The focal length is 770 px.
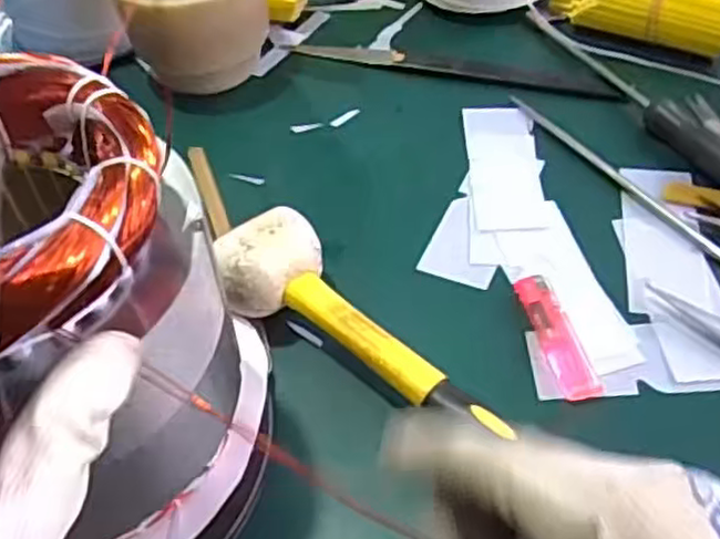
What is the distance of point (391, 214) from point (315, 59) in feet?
0.609

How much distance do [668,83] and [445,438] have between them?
1.484 ft

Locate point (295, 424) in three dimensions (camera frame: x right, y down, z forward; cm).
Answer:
(-3.3, 8.0, 39.7)

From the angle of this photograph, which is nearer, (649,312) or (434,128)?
(649,312)

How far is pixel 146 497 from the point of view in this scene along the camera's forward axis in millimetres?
331

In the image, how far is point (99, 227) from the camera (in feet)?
0.781

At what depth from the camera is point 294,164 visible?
21.21 inches

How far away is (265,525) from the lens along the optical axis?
0.368m

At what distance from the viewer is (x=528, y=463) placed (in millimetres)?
205

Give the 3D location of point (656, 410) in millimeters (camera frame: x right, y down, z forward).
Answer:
(152, 72, 396)

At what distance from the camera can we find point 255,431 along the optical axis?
38.0cm

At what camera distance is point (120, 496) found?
327mm

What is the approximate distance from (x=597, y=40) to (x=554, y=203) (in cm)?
21.1

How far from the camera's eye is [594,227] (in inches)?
18.70

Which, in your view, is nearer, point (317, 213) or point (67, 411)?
point (67, 411)

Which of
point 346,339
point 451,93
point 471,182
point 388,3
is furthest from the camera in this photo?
point 388,3

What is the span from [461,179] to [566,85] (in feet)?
0.405

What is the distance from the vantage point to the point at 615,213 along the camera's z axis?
1.583ft

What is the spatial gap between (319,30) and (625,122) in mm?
262

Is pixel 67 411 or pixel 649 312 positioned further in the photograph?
pixel 649 312

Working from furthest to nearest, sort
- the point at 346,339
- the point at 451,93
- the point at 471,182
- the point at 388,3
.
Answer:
the point at 388,3 → the point at 451,93 → the point at 471,182 → the point at 346,339

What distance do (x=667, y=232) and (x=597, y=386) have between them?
0.130 meters

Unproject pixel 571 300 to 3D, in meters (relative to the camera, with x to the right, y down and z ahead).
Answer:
(0.120, 0.018, 0.439)
